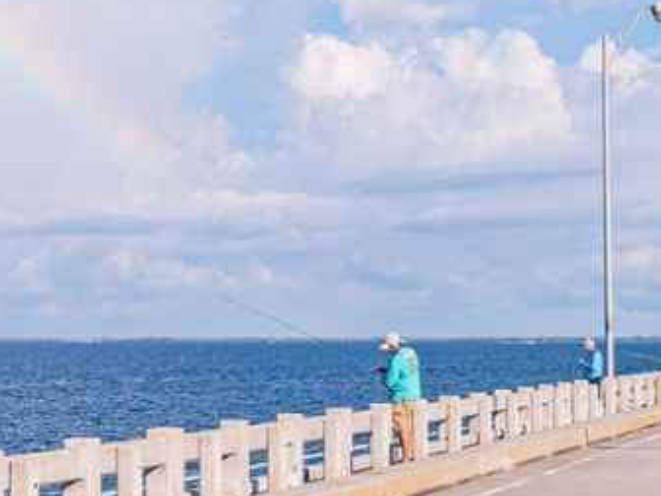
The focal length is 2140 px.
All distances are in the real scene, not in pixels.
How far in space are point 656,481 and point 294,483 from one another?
6099mm

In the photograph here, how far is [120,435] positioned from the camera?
7527 cm

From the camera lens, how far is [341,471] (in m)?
25.0

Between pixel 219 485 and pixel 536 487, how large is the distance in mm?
7115

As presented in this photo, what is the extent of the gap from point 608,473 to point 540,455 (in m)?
4.10

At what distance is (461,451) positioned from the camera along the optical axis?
99.8ft

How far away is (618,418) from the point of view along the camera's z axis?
134ft

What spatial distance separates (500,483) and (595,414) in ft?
47.3

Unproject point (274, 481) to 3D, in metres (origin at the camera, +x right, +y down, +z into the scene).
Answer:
(-0.59, 2.46, 22.51)

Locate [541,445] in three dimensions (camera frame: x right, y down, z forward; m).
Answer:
(3.27, 3.07, 33.40)

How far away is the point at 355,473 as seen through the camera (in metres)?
26.1

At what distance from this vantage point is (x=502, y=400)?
1357 inches

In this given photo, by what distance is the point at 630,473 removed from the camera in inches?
1143

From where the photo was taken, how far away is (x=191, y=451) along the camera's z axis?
20.0m

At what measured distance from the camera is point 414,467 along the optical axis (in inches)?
1039

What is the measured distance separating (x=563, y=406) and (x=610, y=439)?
1.02 meters

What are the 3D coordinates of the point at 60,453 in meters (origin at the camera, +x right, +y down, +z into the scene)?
(-2.16, 1.64, 16.93)

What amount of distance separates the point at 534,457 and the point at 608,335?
42.1 ft
